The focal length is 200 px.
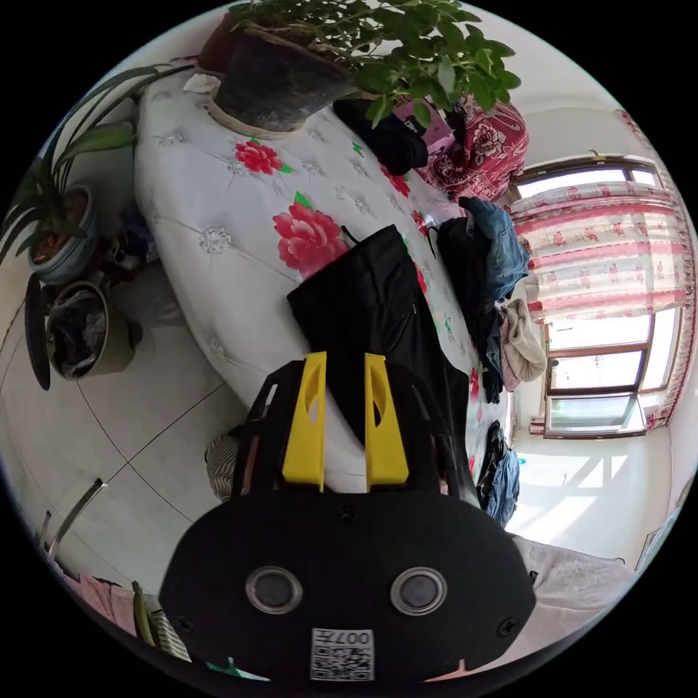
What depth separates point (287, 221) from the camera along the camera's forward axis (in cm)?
20.1

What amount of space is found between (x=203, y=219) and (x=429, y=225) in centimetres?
54.8

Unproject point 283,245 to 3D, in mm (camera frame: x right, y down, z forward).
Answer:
(-73, -117, 195)

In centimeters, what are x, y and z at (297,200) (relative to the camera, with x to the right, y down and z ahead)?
(-7.0, -19.7, 21.3)

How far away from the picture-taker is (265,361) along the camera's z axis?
184 mm

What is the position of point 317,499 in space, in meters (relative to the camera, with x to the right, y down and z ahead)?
(-0.010, 0.041, 0.049)

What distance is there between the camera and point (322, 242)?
23.7 cm

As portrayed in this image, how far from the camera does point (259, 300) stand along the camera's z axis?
17.7cm

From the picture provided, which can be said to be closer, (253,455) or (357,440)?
(253,455)

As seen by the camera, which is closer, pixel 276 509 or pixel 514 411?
pixel 276 509

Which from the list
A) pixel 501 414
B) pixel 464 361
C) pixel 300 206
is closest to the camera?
pixel 300 206

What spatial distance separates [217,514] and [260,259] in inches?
7.96

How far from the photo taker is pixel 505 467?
2.550 feet

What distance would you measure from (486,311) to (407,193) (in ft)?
1.457

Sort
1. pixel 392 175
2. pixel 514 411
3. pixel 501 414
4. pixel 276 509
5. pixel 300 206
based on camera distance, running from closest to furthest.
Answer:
pixel 276 509, pixel 300 206, pixel 392 175, pixel 501 414, pixel 514 411

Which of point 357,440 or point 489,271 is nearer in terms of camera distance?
point 357,440

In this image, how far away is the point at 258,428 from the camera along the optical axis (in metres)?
0.074

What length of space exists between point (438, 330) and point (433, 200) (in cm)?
50.5

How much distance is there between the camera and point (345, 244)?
26.7 cm

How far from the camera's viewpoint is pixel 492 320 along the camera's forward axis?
63.4 cm

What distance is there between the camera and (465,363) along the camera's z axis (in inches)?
22.57

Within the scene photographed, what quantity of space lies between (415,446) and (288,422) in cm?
5.0
